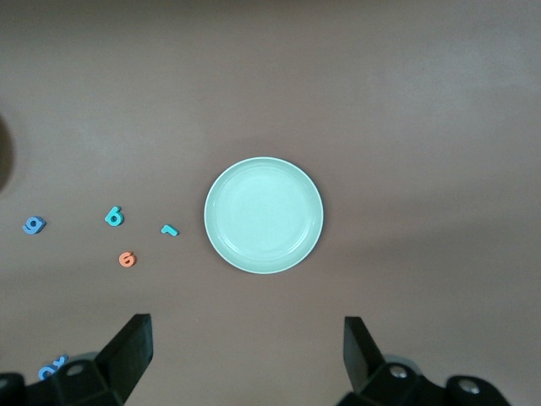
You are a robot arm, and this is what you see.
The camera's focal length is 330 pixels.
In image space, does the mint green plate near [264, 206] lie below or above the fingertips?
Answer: above
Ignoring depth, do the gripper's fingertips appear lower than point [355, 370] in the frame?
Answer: no
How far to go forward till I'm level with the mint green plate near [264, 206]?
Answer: 40.8 centimeters
